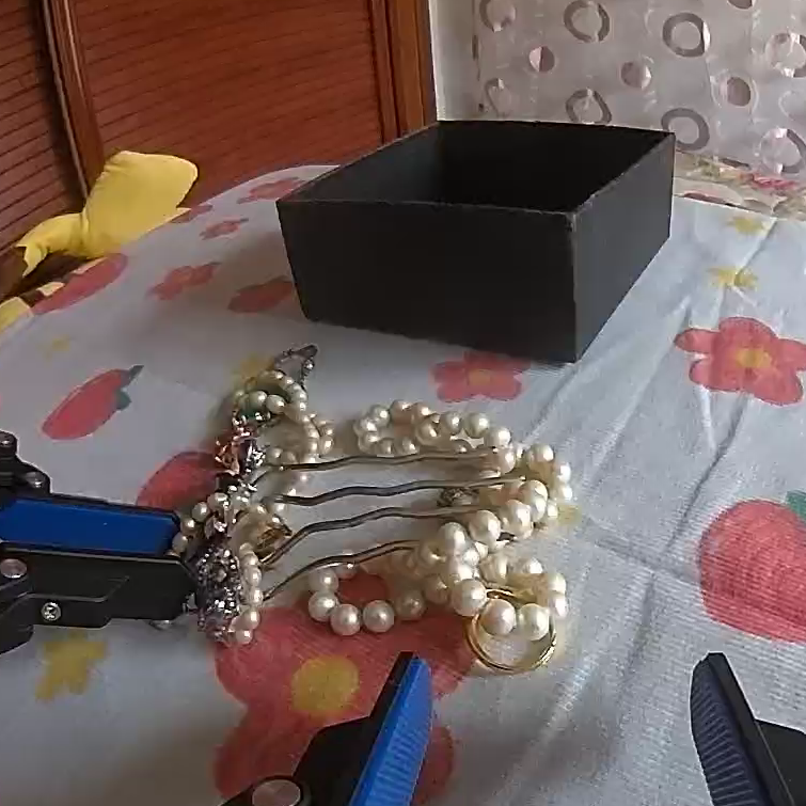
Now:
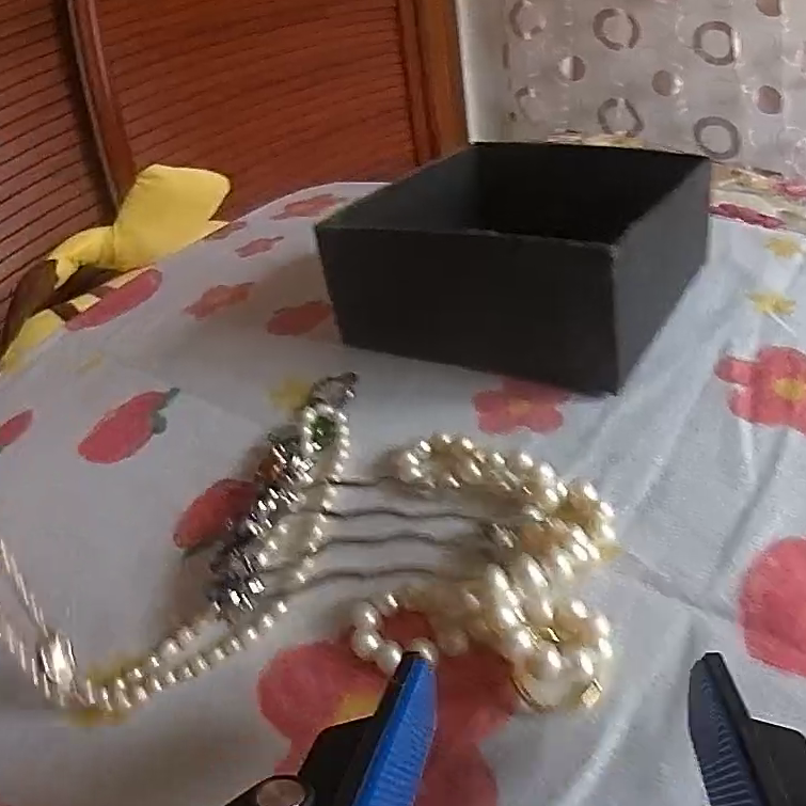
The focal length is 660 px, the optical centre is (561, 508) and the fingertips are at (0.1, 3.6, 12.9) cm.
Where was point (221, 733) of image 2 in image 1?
[180, 701]
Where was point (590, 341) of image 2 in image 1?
[549, 309]
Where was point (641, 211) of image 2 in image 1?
[601, 183]
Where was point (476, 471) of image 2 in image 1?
[433, 434]
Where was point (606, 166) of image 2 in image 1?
[568, 140]
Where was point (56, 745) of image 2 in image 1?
[15, 718]
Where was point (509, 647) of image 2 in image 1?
[464, 605]
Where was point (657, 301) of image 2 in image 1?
[617, 275]
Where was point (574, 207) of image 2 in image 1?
[535, 181]
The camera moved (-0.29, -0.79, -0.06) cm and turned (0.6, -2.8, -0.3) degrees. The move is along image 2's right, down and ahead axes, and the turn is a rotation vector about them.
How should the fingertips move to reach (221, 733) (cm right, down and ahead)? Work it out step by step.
Same point in image 1: (180, 701)
Lens distortion: too large to triangulate
Depth by eye ≈ 14.2 cm
Right of the camera ≈ -8.5 cm
Down from the camera ≈ 5.6 cm
Offset = (right, down, depth) − fingertips = (-8.5, 5.6, 14.2) − (0.1, 3.6, 12.9) = (-8.6, 2.0, 1.3) cm
Between the fingers? no
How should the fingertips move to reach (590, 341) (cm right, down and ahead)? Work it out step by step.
Same point in image 1: (549, 309)
Lens distortion: small
Without the rotation = (549, 309) rotated by (-0.6, 2.8, 0.3) degrees = (582, 316)
Shift in y = 316 − 341 = -25 px
Pixels from centre = 316 − 508 = -192 px
Depth = (focal length × move down − pixels from centre × move ahead) ÷ shift = (660 × (-0.79) − (-192) × (-0.06)) ÷ (-25) = (-521.4 − 11.52) ÷ (-25) = -532.92 ÷ (-25) = 21.3 cm
Right of the camera = (x − centre x) × depth ÷ focal length = (590 − 561) × 21.3 ÷ 660 = 0.9 cm
Down from the camera = (y − centre y) × depth ÷ focal length = (341 − 508) × 21.3 ÷ 660 = -5.4 cm
Offset = (right, down, depth) − fingertips = (0.9, -5.4, 21.3) − (0.1, 3.6, 12.9) = (0.8, -9.0, 8.4) cm
Between the fingers? no
